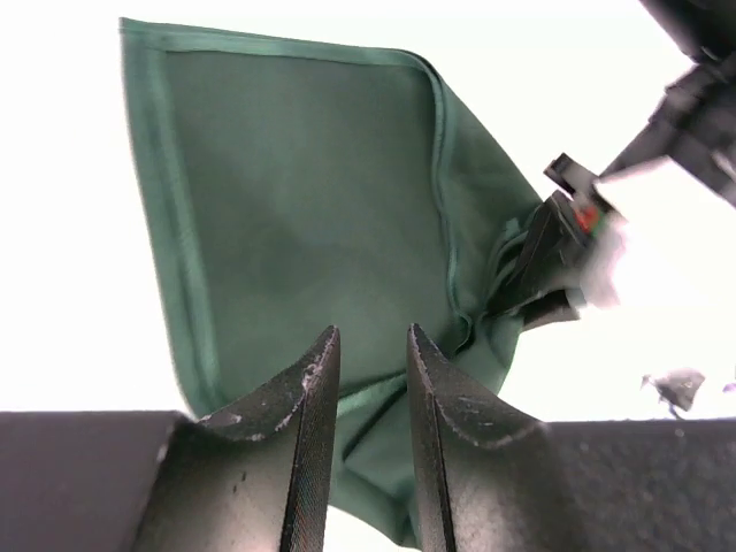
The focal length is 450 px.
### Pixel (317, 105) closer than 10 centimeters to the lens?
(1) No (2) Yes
1

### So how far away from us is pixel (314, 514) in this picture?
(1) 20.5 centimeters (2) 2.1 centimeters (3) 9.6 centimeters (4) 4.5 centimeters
3

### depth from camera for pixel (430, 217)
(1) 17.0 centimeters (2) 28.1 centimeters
2

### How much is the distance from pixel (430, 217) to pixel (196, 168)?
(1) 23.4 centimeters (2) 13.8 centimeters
2

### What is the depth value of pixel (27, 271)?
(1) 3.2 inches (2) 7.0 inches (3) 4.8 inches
2

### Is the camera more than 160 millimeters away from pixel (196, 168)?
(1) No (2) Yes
2

